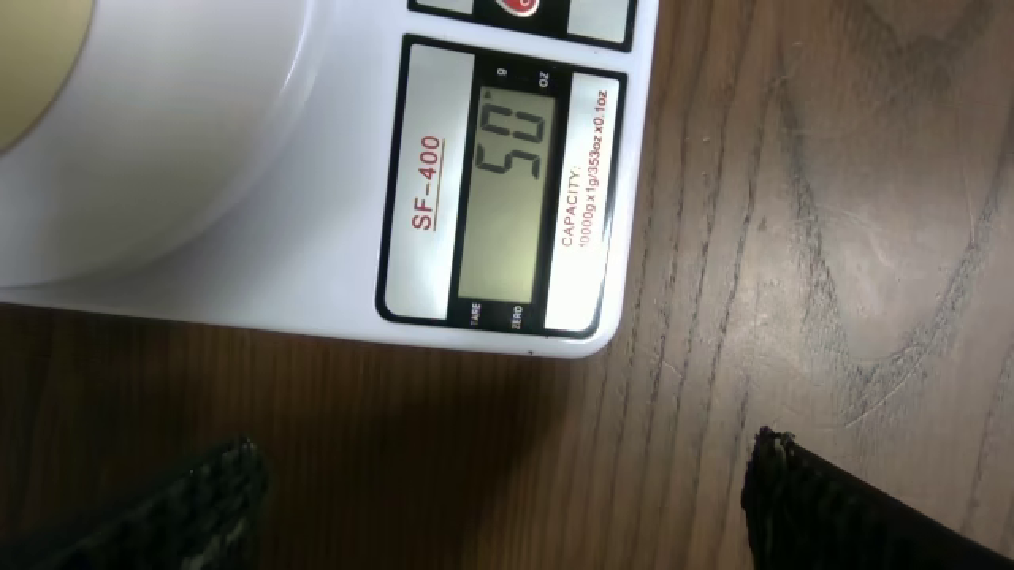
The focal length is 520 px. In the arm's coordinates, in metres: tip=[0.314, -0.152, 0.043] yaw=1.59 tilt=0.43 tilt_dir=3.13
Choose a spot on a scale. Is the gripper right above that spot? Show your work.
Scale: at (336, 168)
Where the gripper would land: (504, 398)
Error right in the picture ≈ -0.040 m
Error up in the picture ≈ 0.060 m
Picture right, in the arm's axes = (cos(yaw), sin(yaw)) = (cos(1.59), sin(1.59)) = (-0.019, 1.000)
Picture up, in the arm's axes = (-sin(yaw), cos(yaw)) = (-1.000, -0.019)
Move = error right × picture right + error up × picture up = -0.040 × (-0.019, 1.000) + 0.060 × (-1.000, -0.019) = (-0.059, -0.041) m
Goal = tip + move = (0.314, -0.152) + (-0.059, -0.041) = (0.255, -0.193) m
Length of the move = √((-0.059)² + (-0.041)²) = 0.072 m
Lined up (within 0.02 m)? 0.072 ≥ 0.02, so no
